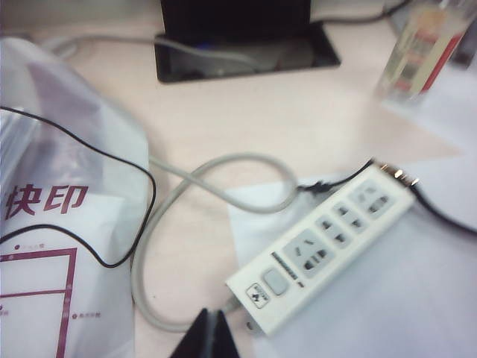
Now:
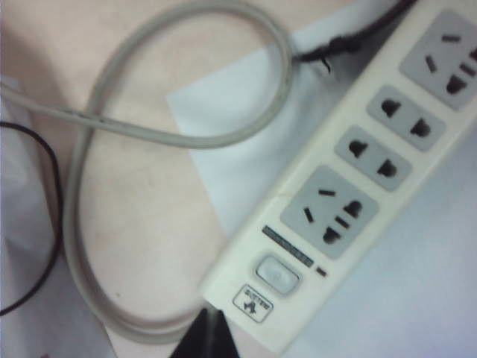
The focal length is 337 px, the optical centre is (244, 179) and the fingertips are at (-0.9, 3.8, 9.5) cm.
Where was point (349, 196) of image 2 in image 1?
[320, 246]
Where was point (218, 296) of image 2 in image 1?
[237, 286]
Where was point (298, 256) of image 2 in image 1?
[289, 272]
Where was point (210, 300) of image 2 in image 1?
[231, 287]
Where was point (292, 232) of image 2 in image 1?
[287, 258]
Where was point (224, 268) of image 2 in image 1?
[245, 270]
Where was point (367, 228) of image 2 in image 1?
[328, 264]
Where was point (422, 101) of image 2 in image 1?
[358, 211]
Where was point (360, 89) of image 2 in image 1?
[329, 200]
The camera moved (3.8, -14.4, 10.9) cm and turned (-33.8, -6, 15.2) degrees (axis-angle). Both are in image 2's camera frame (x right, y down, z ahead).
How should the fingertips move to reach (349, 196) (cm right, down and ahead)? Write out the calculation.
Match in image 1: (320, 246)
Lens distortion: small
Corrected for the turn = (320, 246) rotated by (33.8, 6, -15.2) degrees = (355, 9)
Shift in y = 9 - 196 = -187 px
Pixels from centre = 9 - 179 = -170 px
Depth = (focal length * move down - pixels from centre * move ahead) / shift = (337 * (-14.4) - (-170) * 10.9) / (-187) = (-4852.8 - (-1853)) / (-187) = -2999.8 / (-187) = 16.0 cm
Right of the camera = (x - centre x) * depth / focal length = (349 - 244) * 16.0 / 337 = 5.0 cm
Down from the camera = (y - centre y) * depth / focal length = (196 - 179) * 16.0 / 337 = 0.8 cm
From the fingertips = (right, down, depth) - fingertips = (5.0, 0.8, 16.0) - (-0.9, 3.8, 9.5) = (5.9, -3.0, 6.5) cm
Between the fingers? no
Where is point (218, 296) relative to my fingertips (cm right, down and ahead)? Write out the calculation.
Match in image 1: (237, 286)
Lens distortion: small
Corrected for the turn = (237, 286) rotated by (33.8, 6, -15.2) degrees = (274, 77)
Shift in y = 77 - 296 = -219 px
Pixels from centre = 77 - 179 = -102 px
Depth = (focal length * move down - pixels from centre * move ahead) / shift = (337 * (-14.4) - (-102) * 10.9) / (-219) = (-4852.8 - (-1111.8)) / (-219) = -3741 / (-219) = 17.1 cm
Right of the camera = (x - centre x) * depth / focal length = (218 - 244) * 17.1 / 337 = -1.3 cm
Down from the camera = (y - centre y) * depth / focal length = (296 - 179) * 17.1 / 337 = 5.9 cm
From the fingertips = (right, down, depth) - fingertips = (-1.3, 5.9, 17.1) - (-0.9, 3.8, 9.5) = (-0.4, 2.1, 7.6) cm
Between the fingers? no
